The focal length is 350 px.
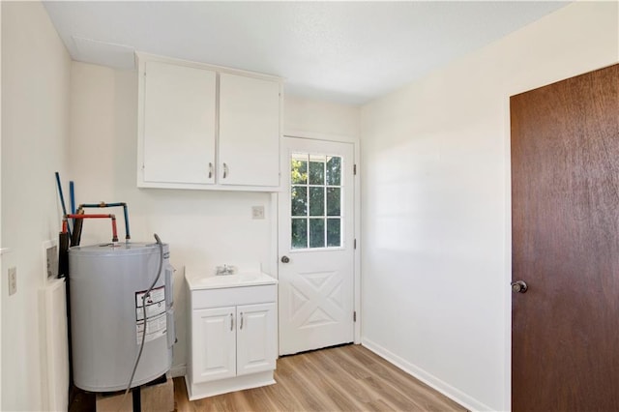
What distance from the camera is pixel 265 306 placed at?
2.62m

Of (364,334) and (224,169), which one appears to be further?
(364,334)

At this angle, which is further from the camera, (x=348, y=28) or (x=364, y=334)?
(x=364, y=334)

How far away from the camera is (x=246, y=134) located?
2666 millimetres

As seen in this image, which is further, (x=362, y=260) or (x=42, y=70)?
(x=362, y=260)

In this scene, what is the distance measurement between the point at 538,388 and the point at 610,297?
658mm

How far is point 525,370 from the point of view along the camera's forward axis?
1.98 metres

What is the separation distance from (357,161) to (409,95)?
842 millimetres

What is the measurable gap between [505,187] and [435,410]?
1525 mm

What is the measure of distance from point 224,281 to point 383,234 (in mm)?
1480

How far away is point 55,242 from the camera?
6.58 ft

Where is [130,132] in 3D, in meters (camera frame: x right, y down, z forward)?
(-1.36, -0.56, 2.64)

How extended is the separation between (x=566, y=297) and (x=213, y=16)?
7.86 ft

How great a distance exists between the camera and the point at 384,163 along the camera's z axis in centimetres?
320

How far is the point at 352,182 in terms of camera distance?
3480mm

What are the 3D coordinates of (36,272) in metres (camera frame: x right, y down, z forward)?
(-1.29, 0.31, 1.64)

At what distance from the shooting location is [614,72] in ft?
5.33

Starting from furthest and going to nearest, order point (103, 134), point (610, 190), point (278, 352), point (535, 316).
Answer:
point (278, 352) → point (103, 134) → point (535, 316) → point (610, 190)

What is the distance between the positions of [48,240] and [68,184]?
641mm

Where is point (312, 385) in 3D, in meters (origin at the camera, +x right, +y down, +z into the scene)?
(0.03, 1.37, 2.65)

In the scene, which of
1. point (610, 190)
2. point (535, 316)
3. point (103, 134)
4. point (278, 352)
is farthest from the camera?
point (278, 352)

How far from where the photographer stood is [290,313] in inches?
126

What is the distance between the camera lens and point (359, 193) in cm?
350
